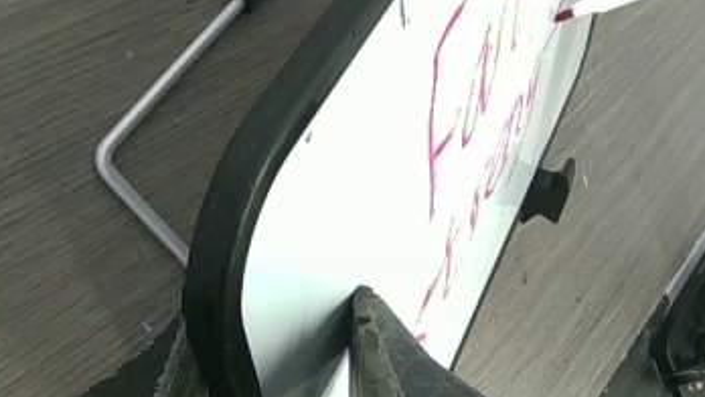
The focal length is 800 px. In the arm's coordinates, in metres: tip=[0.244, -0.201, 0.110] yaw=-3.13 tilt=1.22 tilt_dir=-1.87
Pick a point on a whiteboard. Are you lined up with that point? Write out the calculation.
Whiteboard: pixel (377, 169)
Where the gripper would land if lowered vertically: (60, 339)
Gap right in the picture ≈ 0.000 m
Gap up in the picture ≈ 0.022 m
Picture right, in the arm's axes = (cos(yaw), sin(yaw)) = (cos(-3.13), sin(-3.13)) = (-1.000, -0.012)
Picture up, in the arm's axes = (-sin(yaw), cos(yaw)) = (0.012, -1.000)
Move = gap right · picture right + gap up · picture up = 0.000 · (-1.000, -0.012) + 0.022 · (0.012, -1.000) = (0.000, -0.022) m
New position = tip + move = (0.244, -0.201) + (0.000, -0.022) = (0.244, -0.223) m
Distance to move = √(0.000² + (-0.022)²) = 0.022 m
Lined up (within 0.02 m)? 0.022 ≥ 0.02, so no
